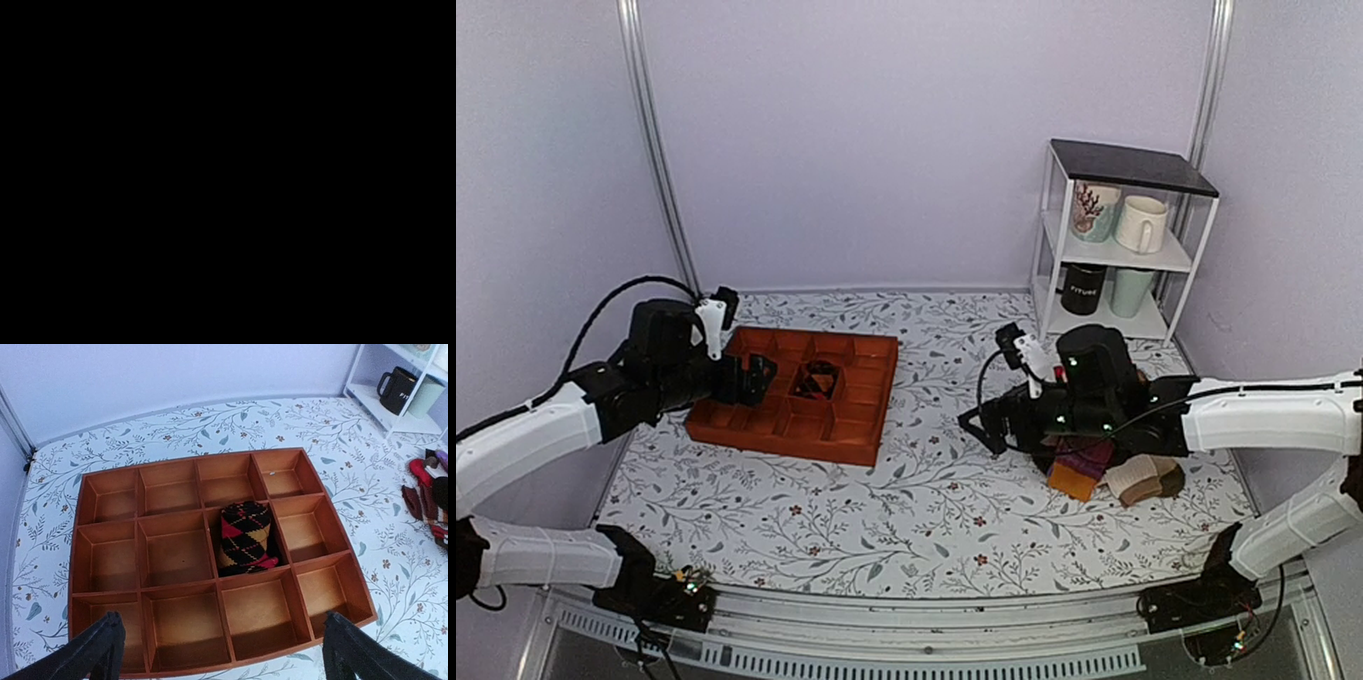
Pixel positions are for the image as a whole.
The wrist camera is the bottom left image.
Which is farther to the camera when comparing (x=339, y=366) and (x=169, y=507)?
(x=339, y=366)

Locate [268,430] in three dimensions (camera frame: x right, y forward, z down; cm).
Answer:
(9.2, 45.0, -15.5)

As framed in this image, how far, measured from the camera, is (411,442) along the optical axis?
1.589 feet

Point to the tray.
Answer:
[169, 555]

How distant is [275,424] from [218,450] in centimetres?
14.5

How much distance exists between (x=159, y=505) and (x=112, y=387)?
29.2 cm

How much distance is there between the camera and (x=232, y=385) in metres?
0.502

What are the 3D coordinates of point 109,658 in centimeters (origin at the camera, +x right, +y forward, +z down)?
(-4.7, 8.0, 6.3)

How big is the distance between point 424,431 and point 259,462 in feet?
1.812

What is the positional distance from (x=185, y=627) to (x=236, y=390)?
49.8 centimetres

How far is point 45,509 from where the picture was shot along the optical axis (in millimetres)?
333

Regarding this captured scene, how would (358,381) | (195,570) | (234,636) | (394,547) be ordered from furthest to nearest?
(358,381) > (394,547) > (195,570) > (234,636)

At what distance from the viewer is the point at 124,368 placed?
0.392 m

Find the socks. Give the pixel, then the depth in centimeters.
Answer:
(245, 536), 25.0 centimeters

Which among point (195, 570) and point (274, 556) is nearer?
point (274, 556)

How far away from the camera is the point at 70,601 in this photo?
212mm

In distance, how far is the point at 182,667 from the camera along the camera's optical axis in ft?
0.719

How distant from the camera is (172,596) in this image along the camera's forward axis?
0.261 meters

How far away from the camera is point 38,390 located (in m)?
0.349
